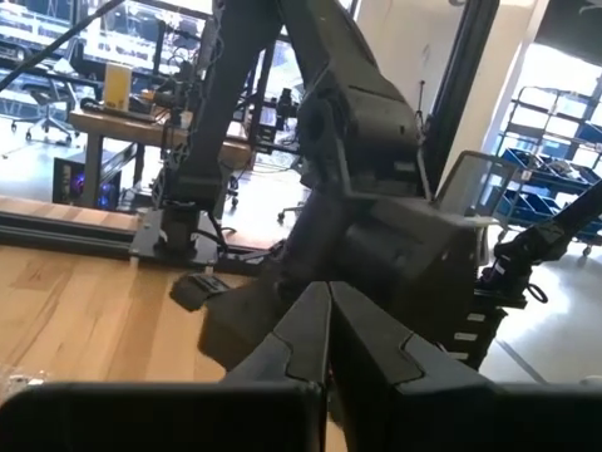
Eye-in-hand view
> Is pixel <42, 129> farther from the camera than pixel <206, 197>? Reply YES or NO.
YES
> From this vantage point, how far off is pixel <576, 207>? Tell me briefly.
The camera is 66 centimeters from pixel <576, 207>.
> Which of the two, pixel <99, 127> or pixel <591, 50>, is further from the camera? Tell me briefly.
Pixel <591, 50> is further away.
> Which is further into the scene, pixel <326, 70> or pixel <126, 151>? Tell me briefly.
The farther one is pixel <126, 151>.
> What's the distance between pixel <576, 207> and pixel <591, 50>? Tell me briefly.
Close to 479 centimeters.
